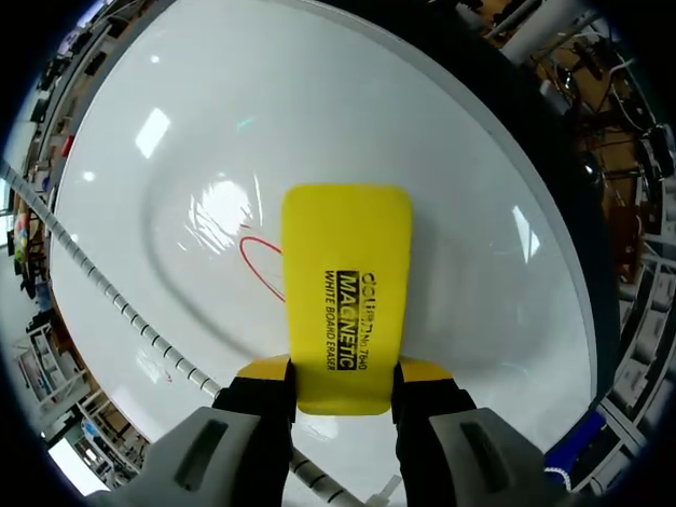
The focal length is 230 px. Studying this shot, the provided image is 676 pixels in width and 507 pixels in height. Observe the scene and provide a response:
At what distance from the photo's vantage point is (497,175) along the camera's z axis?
10.0 centimetres

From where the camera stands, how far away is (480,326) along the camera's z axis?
11.1cm

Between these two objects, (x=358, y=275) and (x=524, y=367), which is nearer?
(x=358, y=275)

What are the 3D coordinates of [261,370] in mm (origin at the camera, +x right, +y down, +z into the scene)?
(-32, 47, 80)

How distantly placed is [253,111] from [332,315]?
4.66 inches

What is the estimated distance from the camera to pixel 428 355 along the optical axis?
115mm

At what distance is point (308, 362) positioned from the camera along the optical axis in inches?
3.34

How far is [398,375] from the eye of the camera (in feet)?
0.275

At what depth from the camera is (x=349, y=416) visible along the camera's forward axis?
12.6 cm

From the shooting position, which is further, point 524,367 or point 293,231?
point 524,367

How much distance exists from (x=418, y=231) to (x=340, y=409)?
9.4 centimetres

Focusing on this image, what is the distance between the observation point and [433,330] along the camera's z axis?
0.373 ft

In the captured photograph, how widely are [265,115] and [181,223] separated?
8.3 centimetres

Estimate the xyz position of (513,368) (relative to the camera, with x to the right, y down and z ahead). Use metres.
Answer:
(0.129, 0.084, 0.113)

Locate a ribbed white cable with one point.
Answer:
[129,313]

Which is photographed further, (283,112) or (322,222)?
(283,112)

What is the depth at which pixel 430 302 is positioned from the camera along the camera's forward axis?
0.112 meters

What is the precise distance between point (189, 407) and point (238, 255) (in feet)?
0.540
